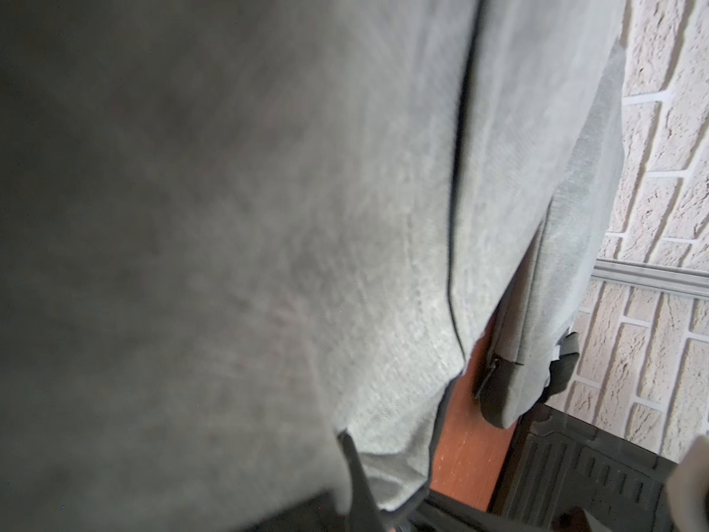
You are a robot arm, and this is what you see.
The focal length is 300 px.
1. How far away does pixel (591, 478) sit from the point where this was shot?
Depth: 46.7 centimetres.
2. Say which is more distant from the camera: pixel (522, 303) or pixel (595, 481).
Pixel (595, 481) sits farther back.
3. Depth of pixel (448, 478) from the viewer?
Roughly 26.0 centimetres.
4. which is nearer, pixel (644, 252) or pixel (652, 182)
Pixel (652, 182) sits closer.
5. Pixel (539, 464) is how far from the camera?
50.2 centimetres from the camera.
